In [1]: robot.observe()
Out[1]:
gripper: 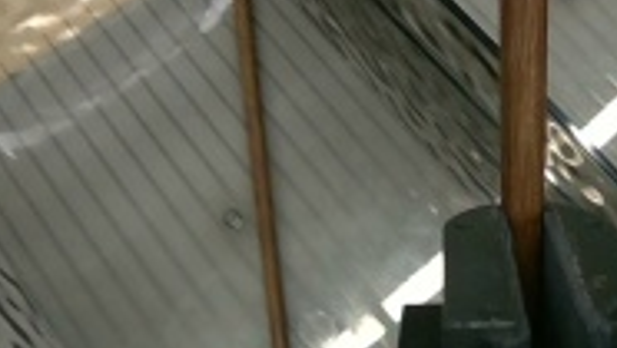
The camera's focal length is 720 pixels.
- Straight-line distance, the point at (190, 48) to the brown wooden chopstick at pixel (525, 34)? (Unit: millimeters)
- Best guess: 245 mm.
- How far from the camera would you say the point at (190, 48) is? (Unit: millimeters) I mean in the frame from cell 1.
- 314 mm, roughly.
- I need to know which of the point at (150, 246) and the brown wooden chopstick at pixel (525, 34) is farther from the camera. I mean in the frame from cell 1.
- I'd go with the point at (150, 246).
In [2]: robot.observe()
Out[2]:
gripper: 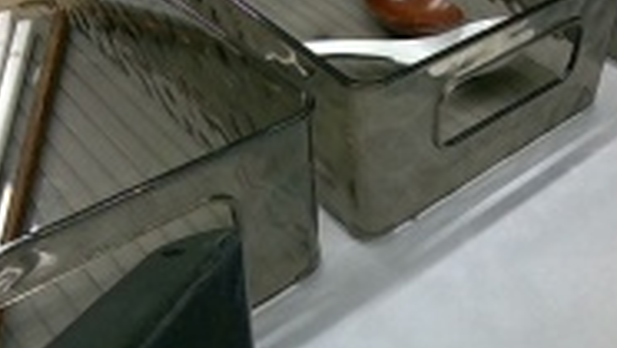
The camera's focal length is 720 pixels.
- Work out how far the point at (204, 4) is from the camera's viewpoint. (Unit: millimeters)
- About 292 mm.
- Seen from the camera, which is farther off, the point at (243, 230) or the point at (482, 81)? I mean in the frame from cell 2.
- The point at (482, 81) lies farther out.
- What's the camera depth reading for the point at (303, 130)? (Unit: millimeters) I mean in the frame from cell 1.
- 291 mm from the camera.
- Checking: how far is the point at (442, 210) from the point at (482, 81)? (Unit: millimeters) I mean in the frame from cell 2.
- It's about 89 mm.
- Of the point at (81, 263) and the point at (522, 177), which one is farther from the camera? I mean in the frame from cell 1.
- I think the point at (81, 263).
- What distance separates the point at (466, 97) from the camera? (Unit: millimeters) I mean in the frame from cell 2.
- That's 344 mm.
